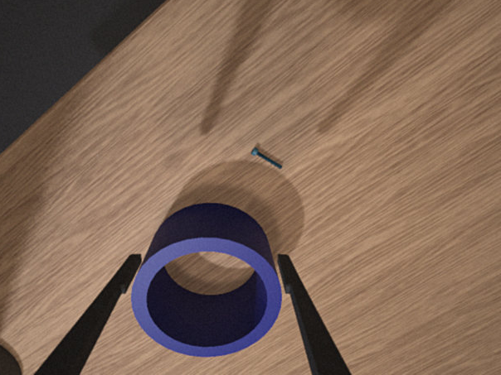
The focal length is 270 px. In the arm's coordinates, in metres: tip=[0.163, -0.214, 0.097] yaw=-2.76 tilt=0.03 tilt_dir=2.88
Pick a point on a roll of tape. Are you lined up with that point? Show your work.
Roll of tape: at (201, 313)
Going straight down, the gripper lands at: (214, 198)
Error right in the picture ≈ -0.010 m
Error up in the picture ≈ -0.087 m
Picture right, in the arm's axes = (cos(yaw), sin(yaw)) = (cos(-2.76), sin(-2.76)) = (-0.928, -0.372)
Picture up, in the arm's axes = (-sin(yaw), cos(yaw)) = (0.372, -0.928)
Move = error right × picture right + error up × picture up = -0.010 × (-0.928, -0.372) + (-0.087) × (0.372, -0.928) = (-0.023, 0.084) m
Target = tip + move = (0.163, -0.214) + (-0.023, 0.084) = (0.140, -0.130) m
Distance to move = √((-0.023)² + 0.084²) = 0.087 m
Lined up (within 0.02 m)? 0.087 ≥ 0.02, so no
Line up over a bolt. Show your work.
Bolt: at (258, 153)
Going straight down, the gripper lands at: (214, 198)
Error right in the picture ≈ 0.030 m
Error up in the picture ≈ 0.035 m
Picture right, in the arm's axes = (cos(yaw), sin(yaw)) = (cos(-2.76), sin(-2.76)) = (-0.928, -0.372)
Picture up, in the arm's axes = (-sin(yaw), cos(yaw)) = (0.372, -0.928)
Move = error right × picture right + error up × picture up = 0.030 × (-0.928, -0.372) + 0.035 × (0.372, -0.928) = (-0.015, -0.044) m
Target = tip + move = (0.163, -0.214) + (-0.015, -0.044) = (0.148, -0.258) m
Distance to move = √((-0.015)² + (-0.044)²) = 0.046 m
Already lined up (within 0.02 m)? 0.046 ≥ 0.02, so no
